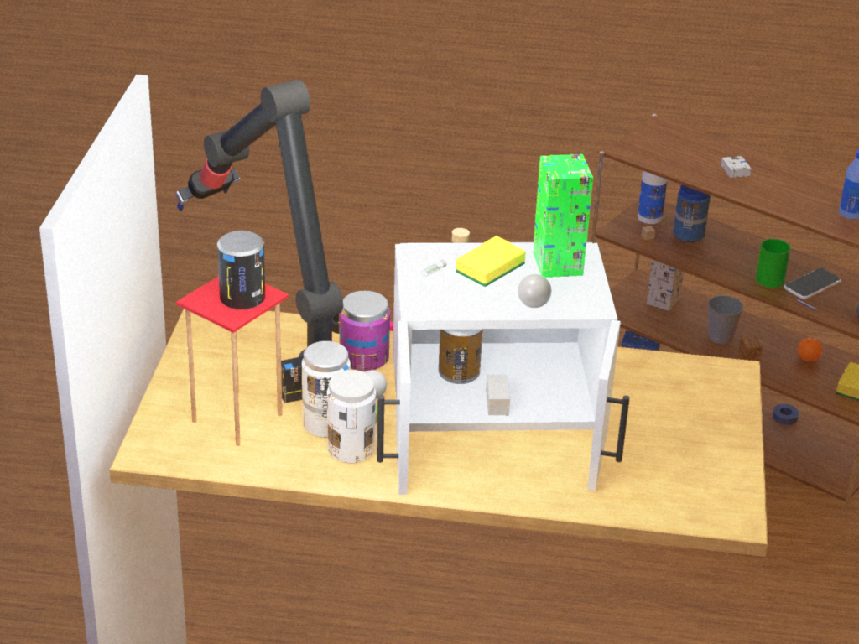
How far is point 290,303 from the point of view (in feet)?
15.961

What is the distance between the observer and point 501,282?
9.382ft

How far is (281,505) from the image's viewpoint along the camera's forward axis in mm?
4139

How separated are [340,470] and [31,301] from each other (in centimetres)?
228.4

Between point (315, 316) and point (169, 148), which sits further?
point (169, 148)

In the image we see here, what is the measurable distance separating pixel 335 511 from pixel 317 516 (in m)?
0.048

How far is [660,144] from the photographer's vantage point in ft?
13.874

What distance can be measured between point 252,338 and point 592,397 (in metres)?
0.636

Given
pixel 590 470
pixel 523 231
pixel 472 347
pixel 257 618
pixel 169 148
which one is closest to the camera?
pixel 590 470

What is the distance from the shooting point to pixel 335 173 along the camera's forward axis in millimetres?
5499

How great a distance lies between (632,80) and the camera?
612.3cm

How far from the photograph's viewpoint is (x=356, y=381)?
9.059ft

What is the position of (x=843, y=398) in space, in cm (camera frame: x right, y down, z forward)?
(101.6, 18.8, 416.2)

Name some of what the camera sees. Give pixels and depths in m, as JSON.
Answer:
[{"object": "battery", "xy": [434, 268], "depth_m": 2.866}]

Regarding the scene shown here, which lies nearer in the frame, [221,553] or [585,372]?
[585,372]

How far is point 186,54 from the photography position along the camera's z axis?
6.189 metres

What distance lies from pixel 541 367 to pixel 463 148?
2.722 metres

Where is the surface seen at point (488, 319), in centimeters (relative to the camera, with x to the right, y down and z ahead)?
(9.6, -0.3, 276.5)
